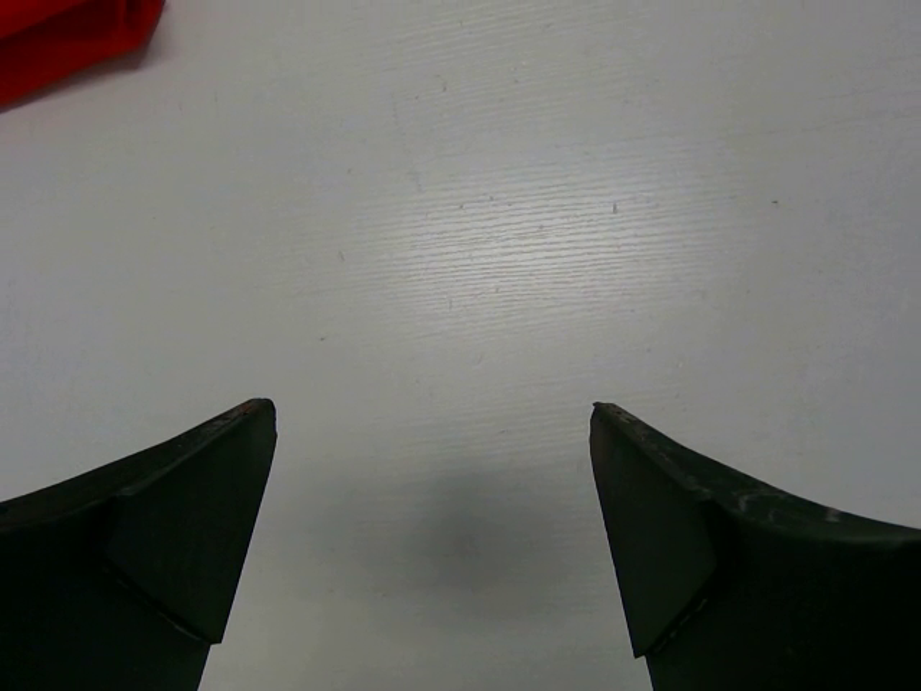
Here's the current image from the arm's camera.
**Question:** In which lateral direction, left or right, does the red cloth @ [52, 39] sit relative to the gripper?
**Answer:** The lateral correction needed for the red cloth @ [52, 39] is to the left.

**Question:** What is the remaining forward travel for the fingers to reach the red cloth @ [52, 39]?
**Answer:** Measured along the approach axis, the fingertips are short of the red cloth @ [52, 39] by 27.3 cm.

